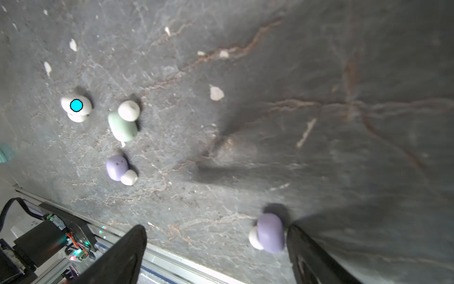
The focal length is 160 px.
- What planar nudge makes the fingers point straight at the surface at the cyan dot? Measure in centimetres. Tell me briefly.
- 10.6 centimetres to the left and 5.7 centimetres up.
